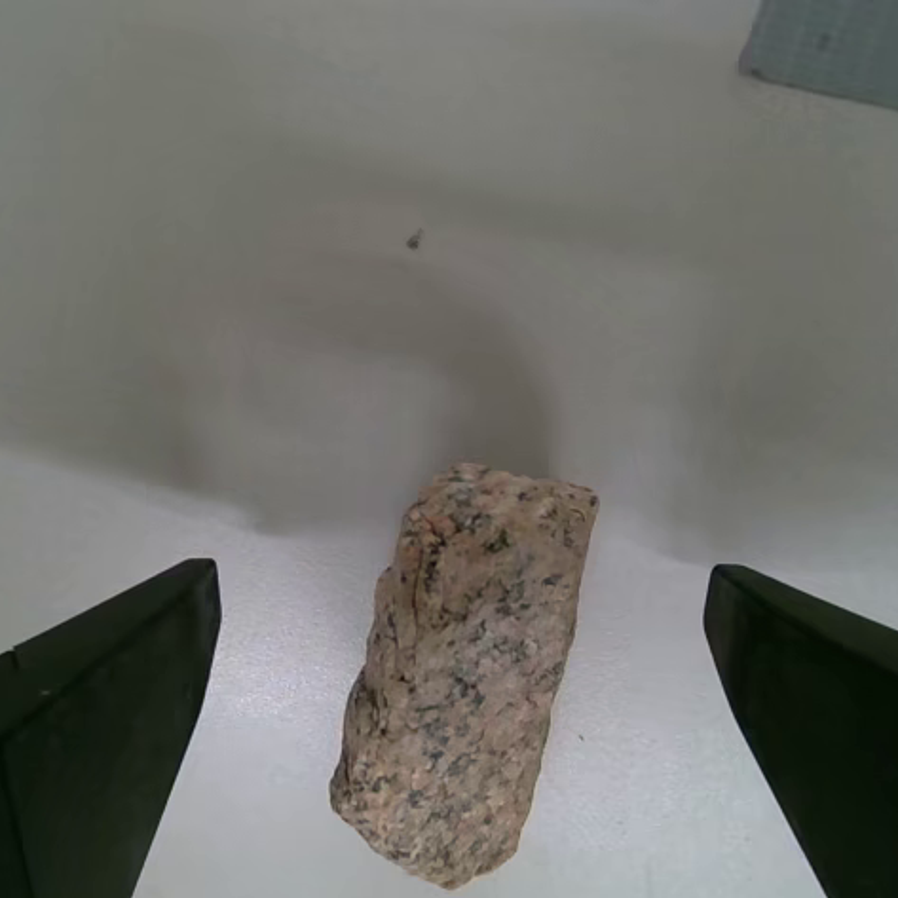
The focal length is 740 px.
Work out how long the rock is.
A. 3 centimeters B. 5 centimeters
Answer: B
What is the distance between the camera and the rock?
A. 4 centimeters B. 40 centimeters C. 9 centimeters D. 19 centimeters
Answer: C
